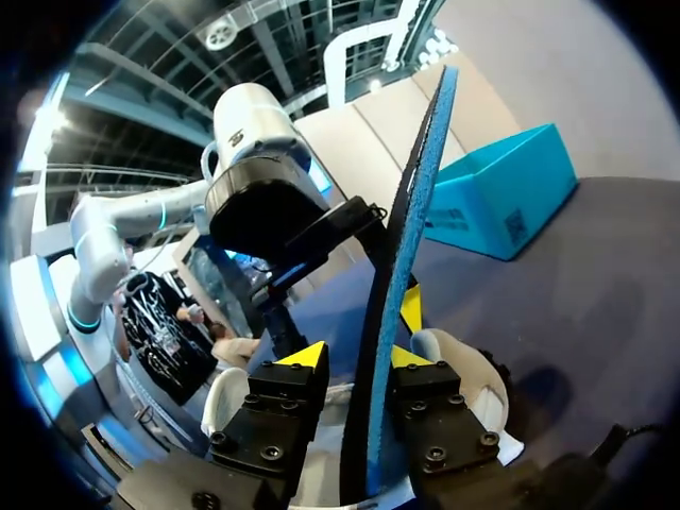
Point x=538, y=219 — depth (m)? 0.275 m
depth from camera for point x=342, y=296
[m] 0.626 m
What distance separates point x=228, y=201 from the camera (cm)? 10.6 cm
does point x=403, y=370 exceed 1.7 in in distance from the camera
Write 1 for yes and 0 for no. 1
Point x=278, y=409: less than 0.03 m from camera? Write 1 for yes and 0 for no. 0
